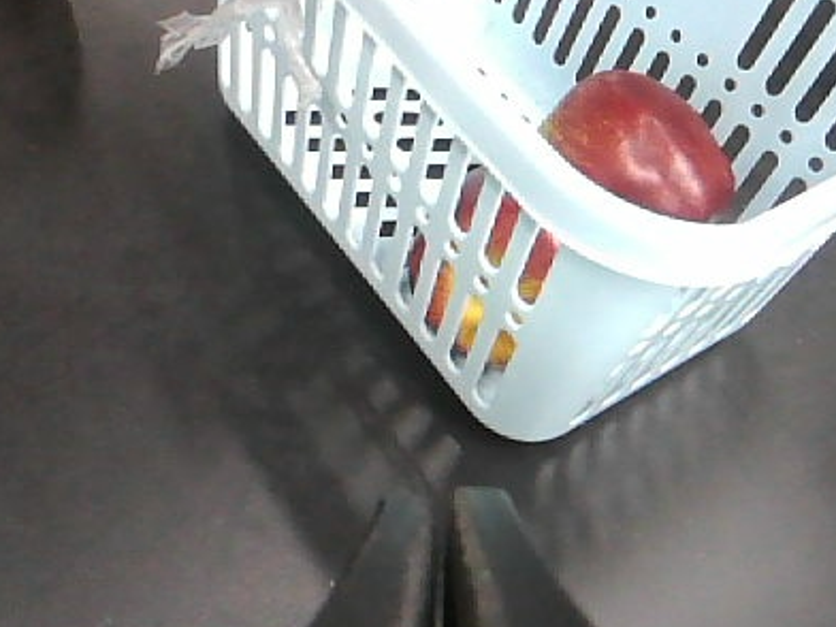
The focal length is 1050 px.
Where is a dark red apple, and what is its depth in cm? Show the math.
Pixel: (634, 137)
Edges: (573, 88), (723, 208)
Span in pixels = √((723 - 573)² + (208 - 88)²) = 192 px
Real span ≈ 7.6 cm
Depth = focal length · real span / span in pixels = 1050 · 7.6 / 192 = 41.6 cm
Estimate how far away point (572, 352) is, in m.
0.331
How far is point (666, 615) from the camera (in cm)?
36.4
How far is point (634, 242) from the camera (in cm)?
26.5
